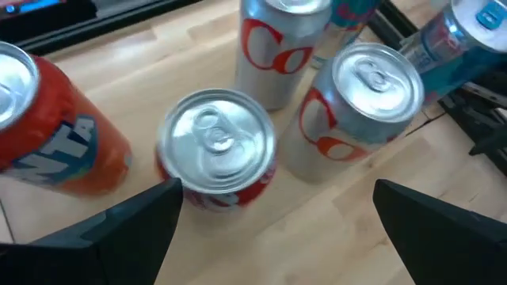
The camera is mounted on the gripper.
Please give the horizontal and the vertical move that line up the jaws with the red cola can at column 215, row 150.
left 1.2 in, then up 0.4 in
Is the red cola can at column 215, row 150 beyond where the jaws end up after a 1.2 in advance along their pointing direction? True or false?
false
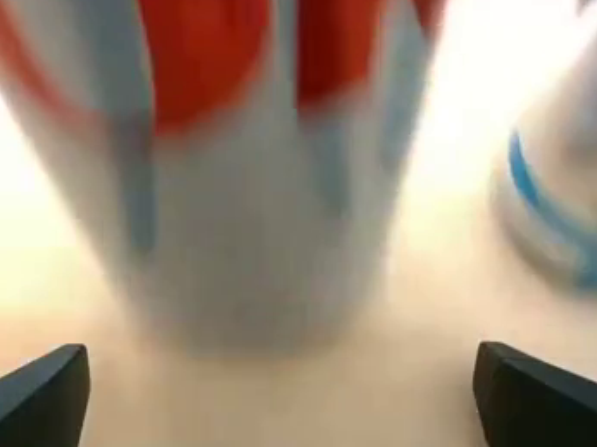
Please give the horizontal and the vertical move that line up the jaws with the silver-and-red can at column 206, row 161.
left 0.6 in, then up 1.7 in
